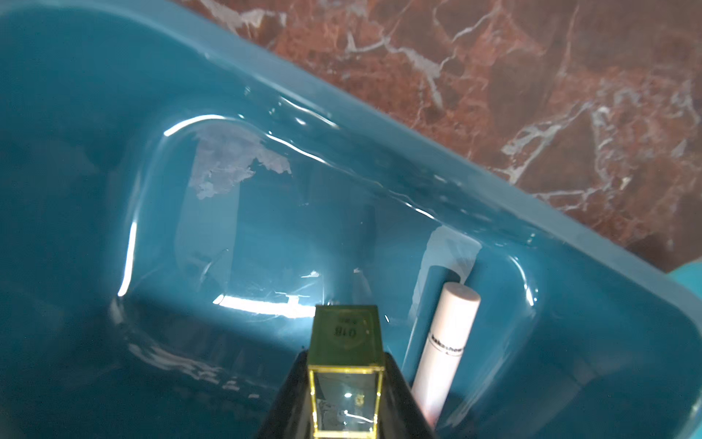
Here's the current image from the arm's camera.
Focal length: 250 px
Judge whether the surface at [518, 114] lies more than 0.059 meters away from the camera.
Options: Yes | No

Yes

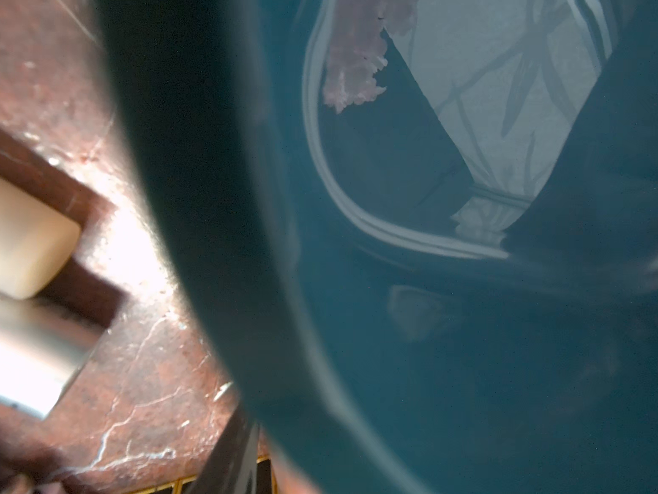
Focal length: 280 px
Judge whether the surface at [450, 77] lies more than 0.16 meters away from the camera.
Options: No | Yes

No

